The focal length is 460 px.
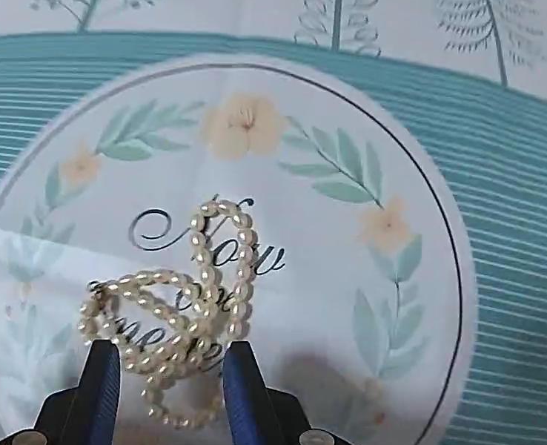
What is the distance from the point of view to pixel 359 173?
0.581 ft

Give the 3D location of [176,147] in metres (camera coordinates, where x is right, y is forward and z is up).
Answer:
(-0.039, 0.183, 0.031)

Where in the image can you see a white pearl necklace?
(176, 322)

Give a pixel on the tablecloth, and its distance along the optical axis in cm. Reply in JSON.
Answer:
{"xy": [224, 182], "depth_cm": 17.7}

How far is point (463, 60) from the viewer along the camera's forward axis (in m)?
0.20

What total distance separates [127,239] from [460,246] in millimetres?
129

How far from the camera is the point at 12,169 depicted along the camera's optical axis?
18.3cm

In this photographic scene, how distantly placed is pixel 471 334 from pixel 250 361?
9.3 centimetres

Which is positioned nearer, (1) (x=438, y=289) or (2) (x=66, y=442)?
(2) (x=66, y=442)

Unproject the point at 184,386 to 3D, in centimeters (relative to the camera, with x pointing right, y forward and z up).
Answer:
(-3.0, 15.1, -5.8)

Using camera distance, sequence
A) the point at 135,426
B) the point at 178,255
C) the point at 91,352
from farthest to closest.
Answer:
the point at 178,255
the point at 135,426
the point at 91,352

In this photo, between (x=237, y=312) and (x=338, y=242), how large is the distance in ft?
0.15

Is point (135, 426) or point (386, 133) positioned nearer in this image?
point (135, 426)

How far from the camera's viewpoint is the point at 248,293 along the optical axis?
16.2cm

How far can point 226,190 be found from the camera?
0.576 feet

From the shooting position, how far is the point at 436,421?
0.475 feet

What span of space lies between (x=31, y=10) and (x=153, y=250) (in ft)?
0.57

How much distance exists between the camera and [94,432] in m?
0.08

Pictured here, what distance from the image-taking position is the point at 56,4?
0.22 meters
